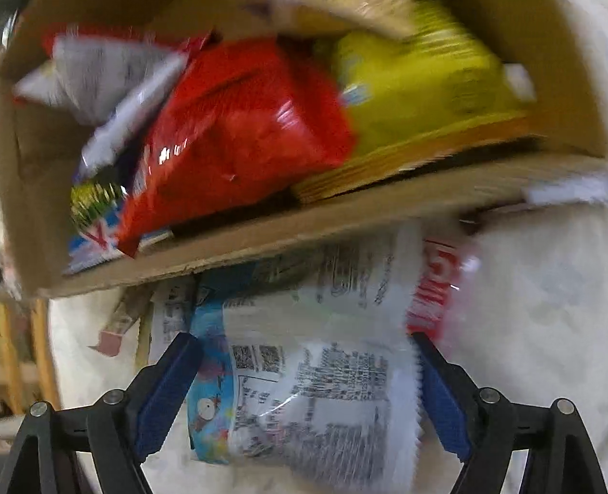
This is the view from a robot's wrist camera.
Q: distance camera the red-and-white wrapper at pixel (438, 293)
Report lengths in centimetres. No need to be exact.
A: That's 12 cm.
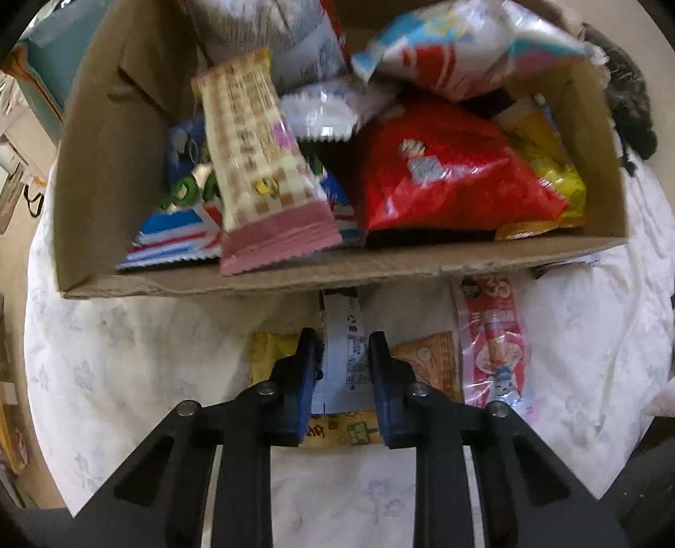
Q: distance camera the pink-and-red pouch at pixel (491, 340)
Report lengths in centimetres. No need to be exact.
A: That's 14 cm.
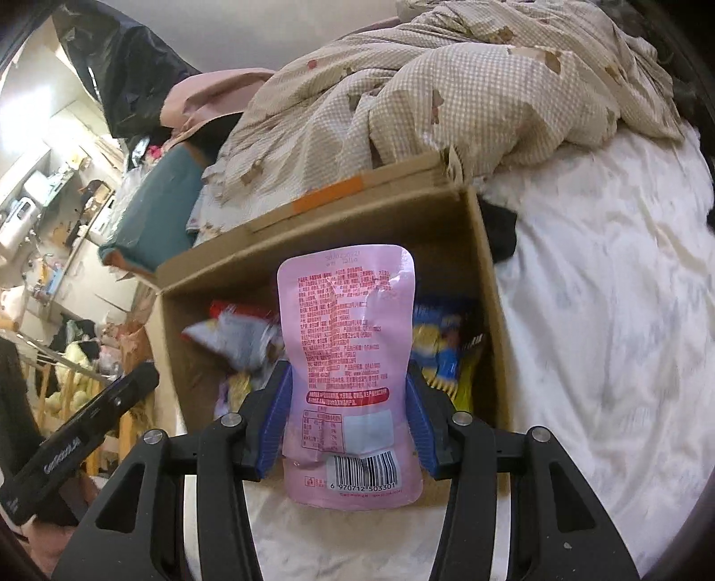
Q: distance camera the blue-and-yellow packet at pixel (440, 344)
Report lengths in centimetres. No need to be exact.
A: That's 17 cm.
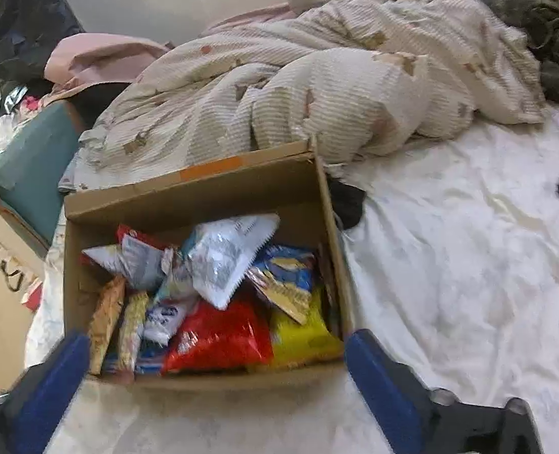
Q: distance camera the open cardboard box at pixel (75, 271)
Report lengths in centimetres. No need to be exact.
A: That's 29 cm.
